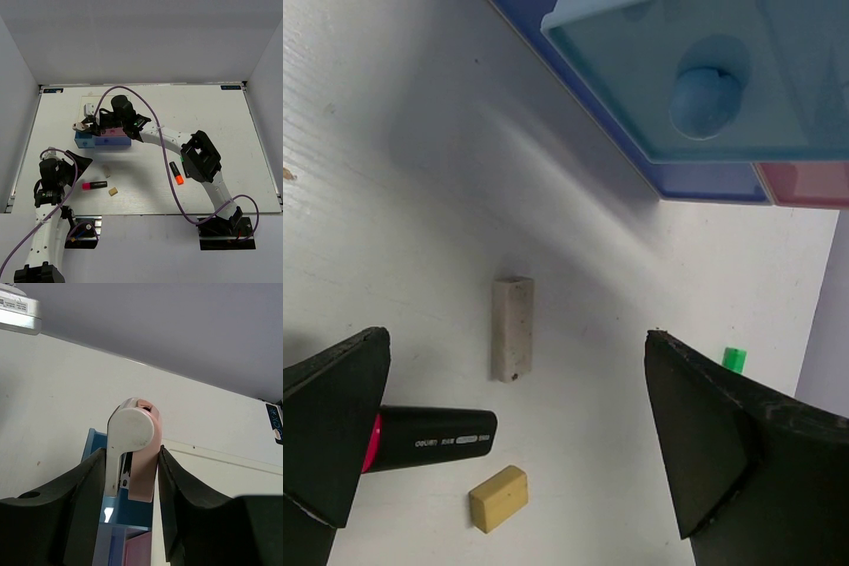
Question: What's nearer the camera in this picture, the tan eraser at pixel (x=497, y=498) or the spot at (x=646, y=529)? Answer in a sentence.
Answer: For the tan eraser at pixel (x=497, y=498) versus the spot at (x=646, y=529), closer to the camera is the tan eraser at pixel (x=497, y=498).

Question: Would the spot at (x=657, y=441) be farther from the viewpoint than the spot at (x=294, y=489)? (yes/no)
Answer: Yes.

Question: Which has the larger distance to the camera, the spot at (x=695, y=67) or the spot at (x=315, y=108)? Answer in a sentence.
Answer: Out of the spot at (x=695, y=67) and the spot at (x=315, y=108), the one further from the camera is the spot at (x=315, y=108).

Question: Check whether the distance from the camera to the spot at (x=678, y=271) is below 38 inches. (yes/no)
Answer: Yes.

